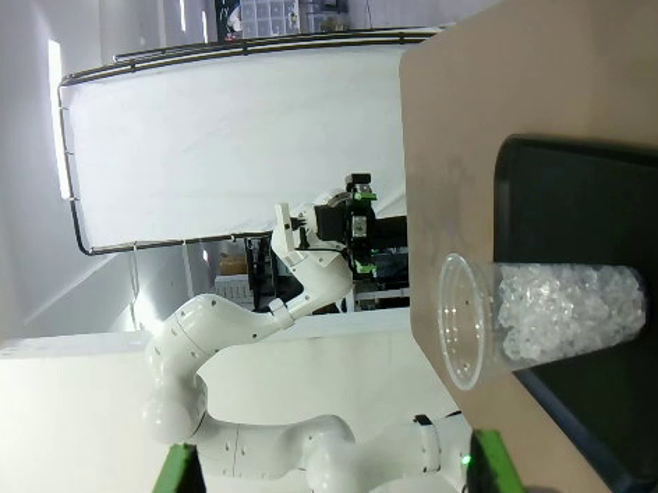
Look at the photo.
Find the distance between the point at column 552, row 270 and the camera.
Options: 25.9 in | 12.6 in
12.6 in
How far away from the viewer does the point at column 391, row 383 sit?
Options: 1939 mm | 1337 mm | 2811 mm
1939 mm
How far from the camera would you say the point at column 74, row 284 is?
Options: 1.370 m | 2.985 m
2.985 m
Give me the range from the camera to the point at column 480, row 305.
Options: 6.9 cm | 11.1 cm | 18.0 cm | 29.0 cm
29.0 cm
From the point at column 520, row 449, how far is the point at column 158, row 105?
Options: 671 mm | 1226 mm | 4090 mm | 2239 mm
2239 mm
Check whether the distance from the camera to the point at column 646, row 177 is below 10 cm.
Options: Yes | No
No
